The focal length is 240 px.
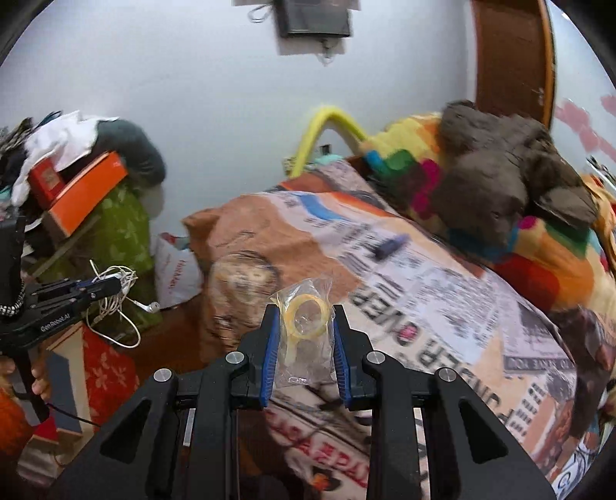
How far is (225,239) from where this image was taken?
0.43 metres

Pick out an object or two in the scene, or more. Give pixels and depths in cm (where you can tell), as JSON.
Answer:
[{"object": "yellow ring", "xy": [306, 315]}, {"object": "crinkly clear bag", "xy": [308, 346]}, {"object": "newsprint-patterned bedspread", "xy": [424, 308], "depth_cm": 32.0}]

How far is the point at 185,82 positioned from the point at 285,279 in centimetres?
96.5

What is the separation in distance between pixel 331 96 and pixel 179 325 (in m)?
1.40

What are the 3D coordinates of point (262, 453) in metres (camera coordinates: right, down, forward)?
(-0.116, 0.605, 0.526)

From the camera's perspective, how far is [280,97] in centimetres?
99.4

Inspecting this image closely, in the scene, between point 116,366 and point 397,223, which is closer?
point 397,223

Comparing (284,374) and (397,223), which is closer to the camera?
(284,374)

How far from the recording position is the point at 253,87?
0.90 meters

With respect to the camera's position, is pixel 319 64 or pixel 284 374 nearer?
pixel 284 374

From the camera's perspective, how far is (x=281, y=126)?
1095mm

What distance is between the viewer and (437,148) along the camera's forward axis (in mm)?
562

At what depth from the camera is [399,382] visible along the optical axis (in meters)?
0.06

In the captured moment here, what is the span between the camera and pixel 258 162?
1.16m

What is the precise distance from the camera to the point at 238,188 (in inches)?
46.93

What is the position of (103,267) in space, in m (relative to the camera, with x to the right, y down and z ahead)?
(-0.641, 0.042, 0.573)

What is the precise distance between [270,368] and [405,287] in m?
0.33

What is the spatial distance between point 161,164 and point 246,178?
484 millimetres
